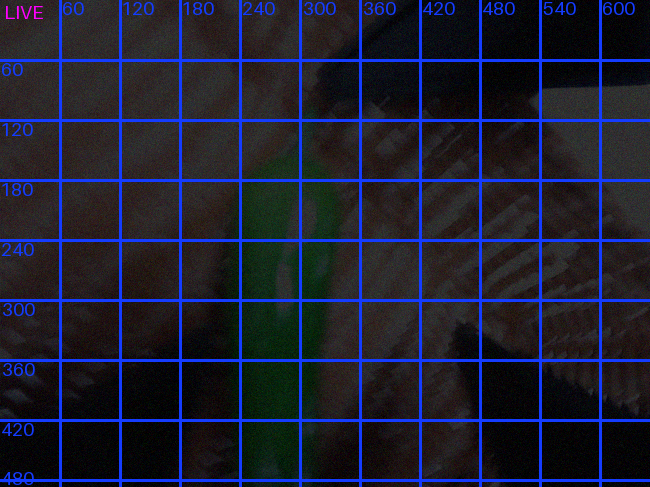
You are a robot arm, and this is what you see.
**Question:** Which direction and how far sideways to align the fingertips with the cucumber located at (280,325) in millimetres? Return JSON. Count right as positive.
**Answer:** {"right_mm": -14}

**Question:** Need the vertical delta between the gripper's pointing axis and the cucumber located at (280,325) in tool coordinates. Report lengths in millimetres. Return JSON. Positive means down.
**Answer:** {"down_mm": -9}

